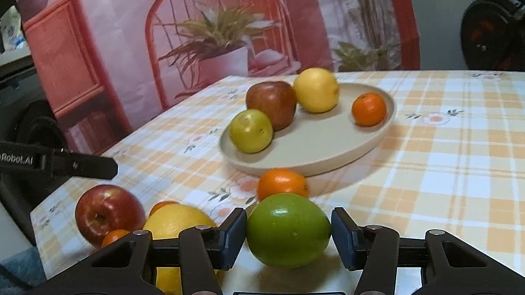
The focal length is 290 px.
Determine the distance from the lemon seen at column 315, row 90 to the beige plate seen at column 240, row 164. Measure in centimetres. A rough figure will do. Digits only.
14

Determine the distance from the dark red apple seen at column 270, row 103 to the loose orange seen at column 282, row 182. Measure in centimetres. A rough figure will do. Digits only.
13

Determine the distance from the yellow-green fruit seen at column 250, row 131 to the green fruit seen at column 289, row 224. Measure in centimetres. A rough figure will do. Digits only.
18

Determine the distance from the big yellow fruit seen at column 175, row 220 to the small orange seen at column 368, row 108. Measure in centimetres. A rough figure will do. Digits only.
22

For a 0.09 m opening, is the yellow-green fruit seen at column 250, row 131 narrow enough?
Yes.

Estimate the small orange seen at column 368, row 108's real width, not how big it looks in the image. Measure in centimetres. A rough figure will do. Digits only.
4

